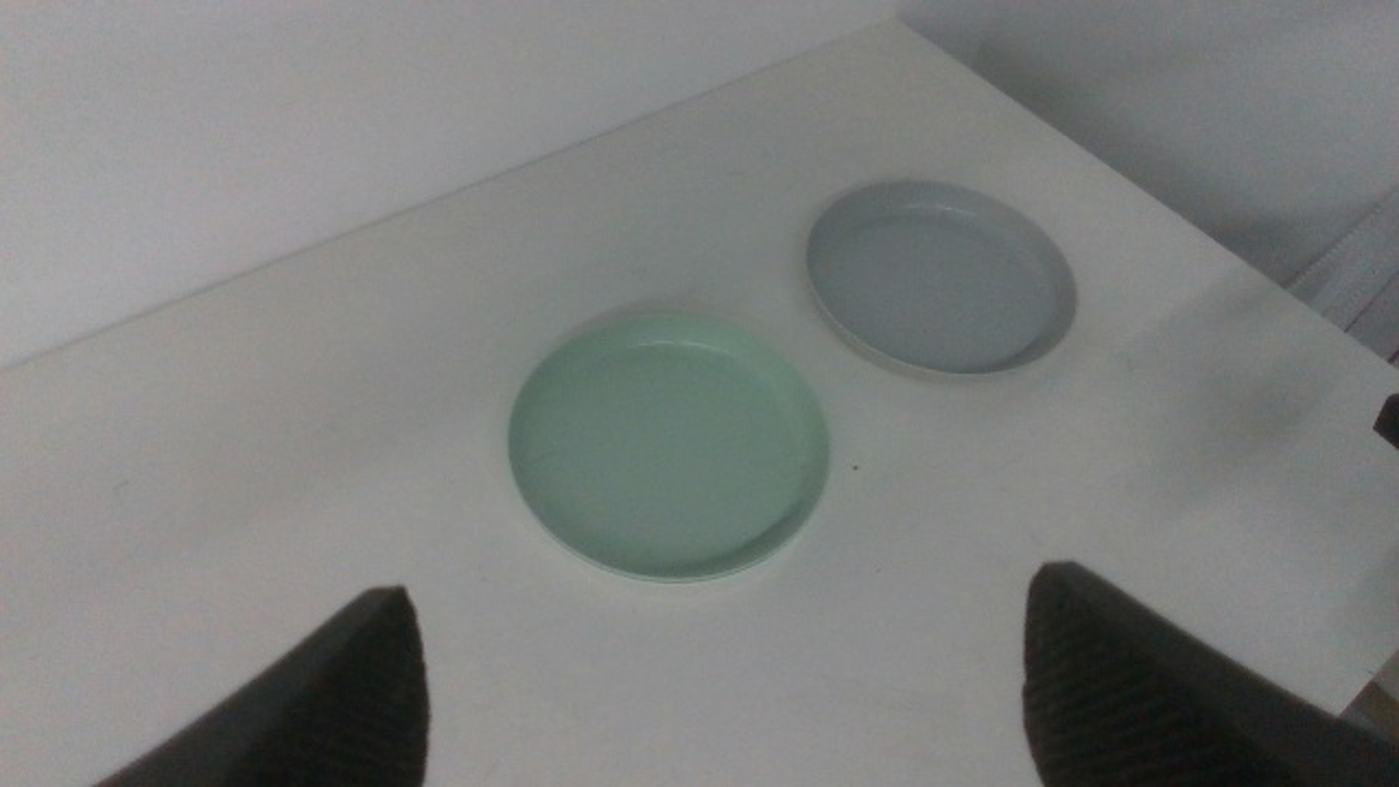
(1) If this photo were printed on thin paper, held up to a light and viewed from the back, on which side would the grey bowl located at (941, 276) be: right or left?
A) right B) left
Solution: B)
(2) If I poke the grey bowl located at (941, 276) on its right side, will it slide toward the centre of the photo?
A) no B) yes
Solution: B)
